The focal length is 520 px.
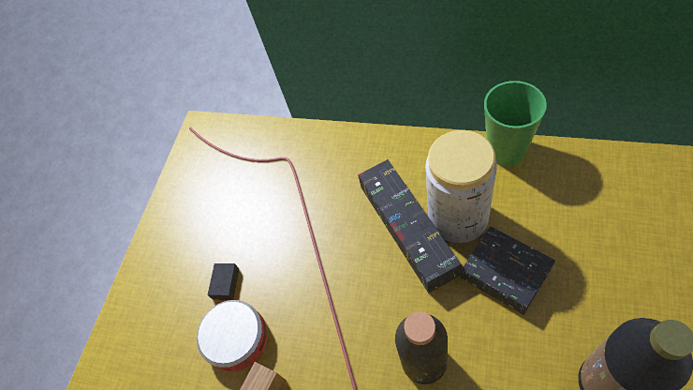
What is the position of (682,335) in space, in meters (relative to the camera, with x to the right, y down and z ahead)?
(0.274, 0.114, 0.423)

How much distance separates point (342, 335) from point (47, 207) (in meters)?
1.826

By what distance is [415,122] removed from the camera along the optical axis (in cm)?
133.2

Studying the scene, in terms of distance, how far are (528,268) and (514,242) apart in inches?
1.50

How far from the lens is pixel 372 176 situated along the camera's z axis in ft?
2.403

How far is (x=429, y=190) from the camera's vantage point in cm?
63.2

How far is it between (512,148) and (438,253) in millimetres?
179

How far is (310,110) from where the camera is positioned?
138.0 centimetres

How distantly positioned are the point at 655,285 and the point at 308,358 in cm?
43.5

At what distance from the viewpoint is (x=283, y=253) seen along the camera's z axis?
0.737 metres

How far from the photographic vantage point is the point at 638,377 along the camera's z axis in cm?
45.6

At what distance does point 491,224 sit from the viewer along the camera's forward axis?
2.325 feet

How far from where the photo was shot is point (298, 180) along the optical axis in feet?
2.598

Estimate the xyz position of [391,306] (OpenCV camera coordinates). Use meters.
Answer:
(0.059, 0.143, 0.673)

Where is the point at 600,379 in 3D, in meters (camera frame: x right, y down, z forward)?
(0.253, 0.183, 0.517)

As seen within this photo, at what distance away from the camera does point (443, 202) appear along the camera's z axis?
2.027 ft
